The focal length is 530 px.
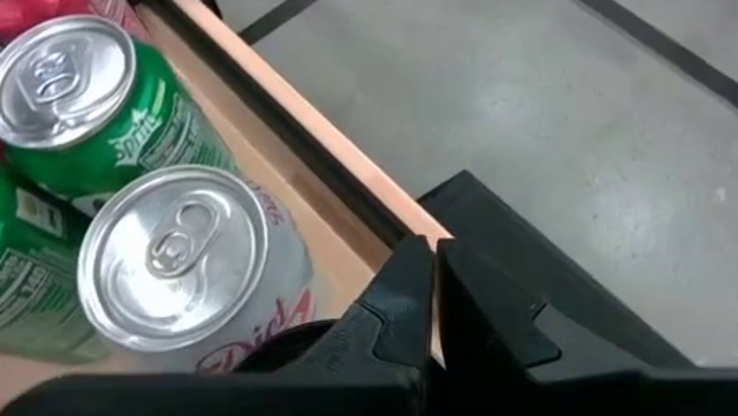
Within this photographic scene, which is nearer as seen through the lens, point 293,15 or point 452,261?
point 452,261

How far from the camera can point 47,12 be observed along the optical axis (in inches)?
8.36

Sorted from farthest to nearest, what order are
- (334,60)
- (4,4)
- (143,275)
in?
(334,60)
(4,4)
(143,275)

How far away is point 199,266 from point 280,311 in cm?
2.7

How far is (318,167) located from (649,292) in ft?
3.406

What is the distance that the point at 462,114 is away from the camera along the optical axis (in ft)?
4.680

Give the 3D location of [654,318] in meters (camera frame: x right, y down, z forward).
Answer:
(0.646, 0.248, 1.174)

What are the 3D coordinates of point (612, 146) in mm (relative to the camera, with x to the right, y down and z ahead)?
(635, -161, 1336)

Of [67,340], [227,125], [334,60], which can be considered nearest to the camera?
[67,340]

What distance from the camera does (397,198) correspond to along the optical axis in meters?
0.431

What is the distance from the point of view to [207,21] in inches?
20.75

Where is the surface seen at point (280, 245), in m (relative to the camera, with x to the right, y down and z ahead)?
(-0.025, 0.010, 0.154)

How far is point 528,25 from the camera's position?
151.0cm

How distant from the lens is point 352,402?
3.7 centimetres

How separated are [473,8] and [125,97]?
5.077ft

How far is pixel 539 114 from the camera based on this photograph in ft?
4.586

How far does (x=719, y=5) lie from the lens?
4.780ft

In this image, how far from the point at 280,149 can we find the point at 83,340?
0.864 feet

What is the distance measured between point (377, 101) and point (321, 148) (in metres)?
1.048

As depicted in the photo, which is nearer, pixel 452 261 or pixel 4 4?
pixel 452 261

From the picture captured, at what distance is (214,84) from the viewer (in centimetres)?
50.4

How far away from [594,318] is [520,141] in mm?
746

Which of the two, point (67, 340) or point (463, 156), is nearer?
point (67, 340)
